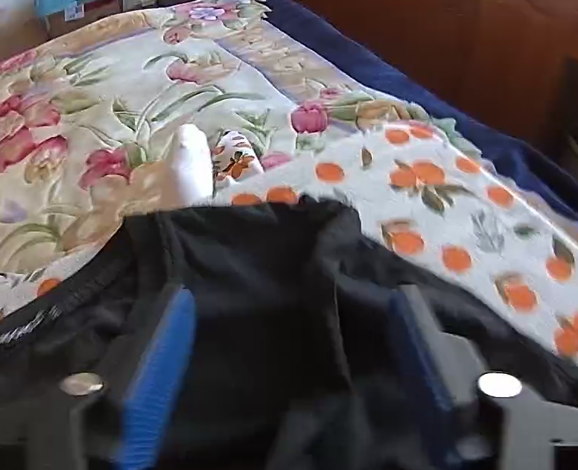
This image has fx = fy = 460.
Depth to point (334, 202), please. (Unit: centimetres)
Point (334, 202) has a depth from the camera of 28.1 centimetres.
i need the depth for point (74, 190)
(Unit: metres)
Point (74, 190) lies at roughly 0.681 metres from the camera.
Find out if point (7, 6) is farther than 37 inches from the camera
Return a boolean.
true
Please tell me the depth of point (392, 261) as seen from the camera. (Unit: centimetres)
From where the picture was taken, point (392, 261) is about 26.9 centimetres away.
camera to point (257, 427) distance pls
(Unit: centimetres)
Point (257, 427) appears at a camera distance of 19.5 centimetres.
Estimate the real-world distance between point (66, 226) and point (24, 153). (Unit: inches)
Measured point to point, point (66, 226) and point (24, 153) are 9.1 inches apart.
